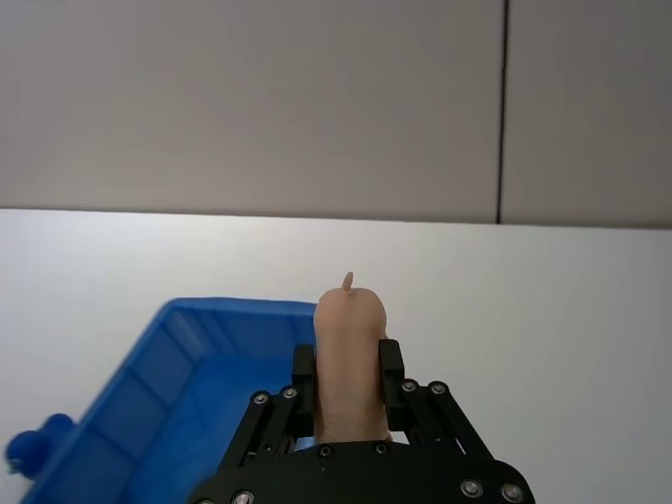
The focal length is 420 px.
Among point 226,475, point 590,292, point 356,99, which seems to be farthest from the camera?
point 356,99

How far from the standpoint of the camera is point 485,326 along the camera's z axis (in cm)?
37.1

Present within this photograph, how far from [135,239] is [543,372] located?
1.777ft

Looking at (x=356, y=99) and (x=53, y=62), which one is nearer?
(x=356, y=99)

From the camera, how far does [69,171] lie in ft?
2.20

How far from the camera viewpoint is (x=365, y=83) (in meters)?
0.42

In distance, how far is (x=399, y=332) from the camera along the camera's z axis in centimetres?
38.5

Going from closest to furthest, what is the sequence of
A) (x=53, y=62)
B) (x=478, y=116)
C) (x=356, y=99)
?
(x=478, y=116) < (x=356, y=99) < (x=53, y=62)

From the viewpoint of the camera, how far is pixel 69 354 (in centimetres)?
45.6

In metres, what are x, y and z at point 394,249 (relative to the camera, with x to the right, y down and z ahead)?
(0.068, -0.004, 0.470)

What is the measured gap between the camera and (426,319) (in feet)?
1.27

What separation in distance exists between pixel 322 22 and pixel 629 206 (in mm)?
356

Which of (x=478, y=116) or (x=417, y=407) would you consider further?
(x=478, y=116)

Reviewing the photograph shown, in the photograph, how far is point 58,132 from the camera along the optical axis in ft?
2.02

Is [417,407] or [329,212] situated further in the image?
[329,212]

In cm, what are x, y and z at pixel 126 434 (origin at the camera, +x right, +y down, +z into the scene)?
(-16.3, 14.3, 32.2)

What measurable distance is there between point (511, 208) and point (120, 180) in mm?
571

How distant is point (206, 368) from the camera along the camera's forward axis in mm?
391

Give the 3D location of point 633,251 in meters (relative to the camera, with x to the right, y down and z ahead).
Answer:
(0.289, -0.001, 0.396)

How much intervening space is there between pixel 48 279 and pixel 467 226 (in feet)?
1.84

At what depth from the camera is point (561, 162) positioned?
0.41 metres

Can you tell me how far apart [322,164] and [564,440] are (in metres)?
0.37

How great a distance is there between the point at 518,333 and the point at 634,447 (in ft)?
0.36
